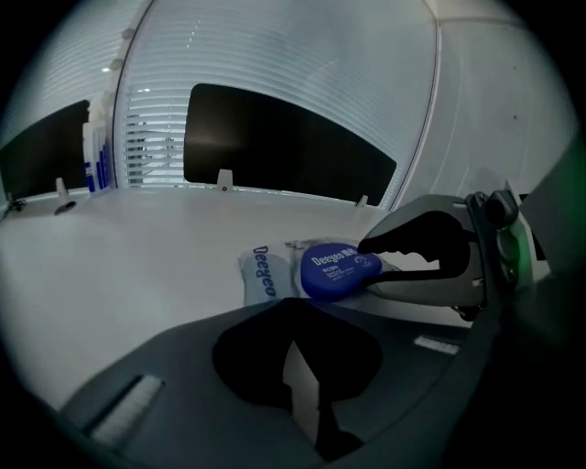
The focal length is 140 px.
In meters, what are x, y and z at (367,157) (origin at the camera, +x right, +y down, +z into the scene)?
(0.273, -0.281, 0.438)

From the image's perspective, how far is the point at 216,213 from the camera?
24.0 cm

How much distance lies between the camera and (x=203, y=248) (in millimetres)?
164

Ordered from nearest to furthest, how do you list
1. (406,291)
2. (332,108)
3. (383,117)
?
(406,291) → (332,108) → (383,117)

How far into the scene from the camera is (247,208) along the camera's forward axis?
287mm

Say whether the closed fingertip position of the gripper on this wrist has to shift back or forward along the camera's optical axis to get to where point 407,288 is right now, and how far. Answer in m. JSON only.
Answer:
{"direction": "back", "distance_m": 0.035}

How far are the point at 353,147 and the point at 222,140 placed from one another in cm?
39.7

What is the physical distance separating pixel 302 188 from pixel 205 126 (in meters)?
0.308

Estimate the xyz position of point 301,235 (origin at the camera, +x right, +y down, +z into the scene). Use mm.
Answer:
(15, 6, 255)

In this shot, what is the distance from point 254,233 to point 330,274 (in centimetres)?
14.7

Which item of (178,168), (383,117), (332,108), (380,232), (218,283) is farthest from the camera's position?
(383,117)

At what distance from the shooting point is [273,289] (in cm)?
12.3

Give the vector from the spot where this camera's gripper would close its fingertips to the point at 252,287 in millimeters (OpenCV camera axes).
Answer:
(-48, 0, 16)

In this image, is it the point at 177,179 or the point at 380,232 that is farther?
the point at 177,179

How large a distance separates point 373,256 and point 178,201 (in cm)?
36.4

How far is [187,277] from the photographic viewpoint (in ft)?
0.408

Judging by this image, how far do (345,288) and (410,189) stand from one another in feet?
2.870

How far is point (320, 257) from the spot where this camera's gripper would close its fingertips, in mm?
50

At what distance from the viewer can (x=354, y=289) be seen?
12.3 centimetres

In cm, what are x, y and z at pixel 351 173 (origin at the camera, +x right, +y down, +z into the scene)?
(20.7, -21.4, 45.5)

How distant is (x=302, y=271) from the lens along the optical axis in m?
0.134

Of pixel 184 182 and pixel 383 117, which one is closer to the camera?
pixel 184 182

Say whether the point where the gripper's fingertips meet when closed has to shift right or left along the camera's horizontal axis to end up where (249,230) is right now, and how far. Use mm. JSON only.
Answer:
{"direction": "left", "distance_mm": 82}

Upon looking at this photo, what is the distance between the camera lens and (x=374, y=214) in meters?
0.529

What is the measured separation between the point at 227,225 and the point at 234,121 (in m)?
0.241

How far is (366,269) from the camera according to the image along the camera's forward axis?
136mm

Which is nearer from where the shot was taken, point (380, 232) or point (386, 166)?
point (380, 232)
